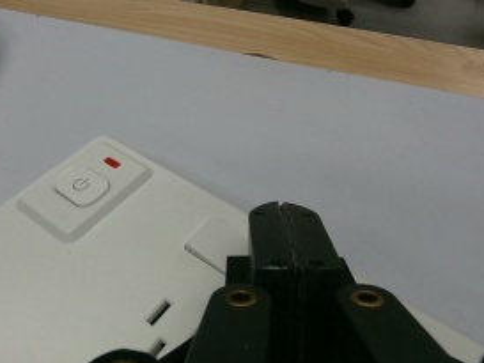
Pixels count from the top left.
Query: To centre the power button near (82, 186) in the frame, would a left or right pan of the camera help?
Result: left
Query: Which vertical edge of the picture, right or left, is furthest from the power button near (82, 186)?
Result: right
